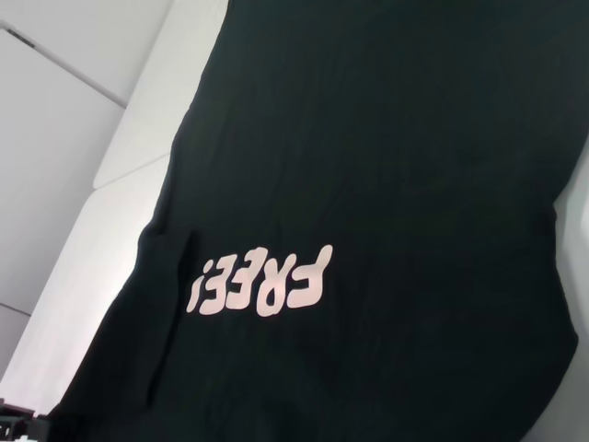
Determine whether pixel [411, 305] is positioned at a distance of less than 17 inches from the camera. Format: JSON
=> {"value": true}
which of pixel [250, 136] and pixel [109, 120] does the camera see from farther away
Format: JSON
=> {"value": "pixel [109, 120]"}
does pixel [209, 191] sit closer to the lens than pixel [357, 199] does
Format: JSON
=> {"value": false}
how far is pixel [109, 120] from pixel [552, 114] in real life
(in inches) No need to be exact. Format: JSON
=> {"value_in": 33}
